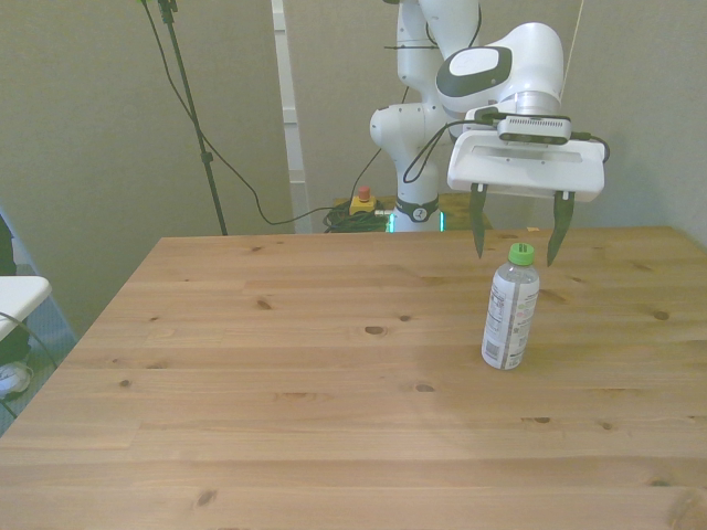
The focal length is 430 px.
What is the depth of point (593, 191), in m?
0.55
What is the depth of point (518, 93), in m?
0.58
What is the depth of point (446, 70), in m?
0.62
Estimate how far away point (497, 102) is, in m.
0.61
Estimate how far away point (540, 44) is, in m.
0.59
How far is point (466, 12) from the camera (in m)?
0.72
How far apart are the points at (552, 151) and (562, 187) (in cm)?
5.3
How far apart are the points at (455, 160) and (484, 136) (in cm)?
5.0
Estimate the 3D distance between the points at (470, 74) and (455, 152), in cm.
11.6
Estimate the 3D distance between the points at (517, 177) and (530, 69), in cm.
15.2
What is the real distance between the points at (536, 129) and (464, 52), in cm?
15.9
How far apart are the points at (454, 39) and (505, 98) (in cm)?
23.2
